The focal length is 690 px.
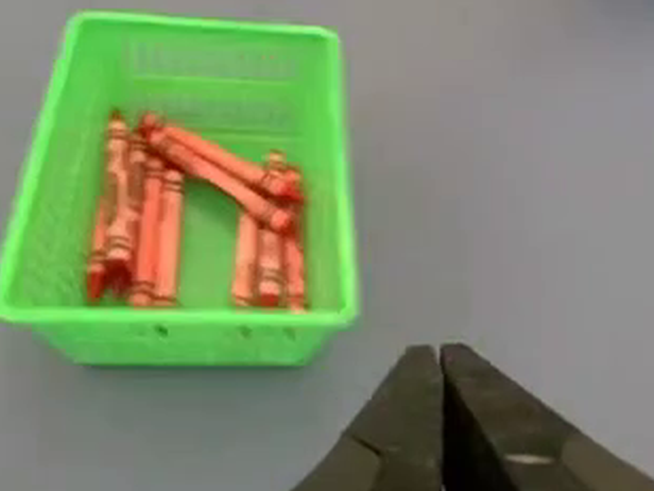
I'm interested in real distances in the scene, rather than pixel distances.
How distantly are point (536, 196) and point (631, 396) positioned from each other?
11.2 centimetres

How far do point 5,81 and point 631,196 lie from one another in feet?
1.066

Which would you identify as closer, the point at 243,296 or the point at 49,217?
the point at 49,217

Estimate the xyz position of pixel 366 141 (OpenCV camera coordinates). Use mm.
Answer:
(21, -53, 359)

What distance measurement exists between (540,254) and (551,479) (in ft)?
0.900

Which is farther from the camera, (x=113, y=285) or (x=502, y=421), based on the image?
(x=113, y=285)

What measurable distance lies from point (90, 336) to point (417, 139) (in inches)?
7.91

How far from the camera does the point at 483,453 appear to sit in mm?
73

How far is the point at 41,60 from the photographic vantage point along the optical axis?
370 mm

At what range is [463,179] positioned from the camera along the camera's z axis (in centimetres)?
34.9

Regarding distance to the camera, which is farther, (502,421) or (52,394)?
(52,394)

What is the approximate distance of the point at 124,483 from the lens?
243mm

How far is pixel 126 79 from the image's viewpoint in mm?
321

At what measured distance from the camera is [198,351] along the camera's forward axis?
9.99 inches

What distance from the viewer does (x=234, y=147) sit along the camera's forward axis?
13.31 inches

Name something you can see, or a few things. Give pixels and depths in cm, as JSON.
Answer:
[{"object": "dozen red crayons", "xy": [149, 209], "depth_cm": 30.4}]

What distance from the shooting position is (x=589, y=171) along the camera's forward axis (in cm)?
36.2

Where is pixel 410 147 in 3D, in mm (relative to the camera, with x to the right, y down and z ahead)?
(44, -50, 359)
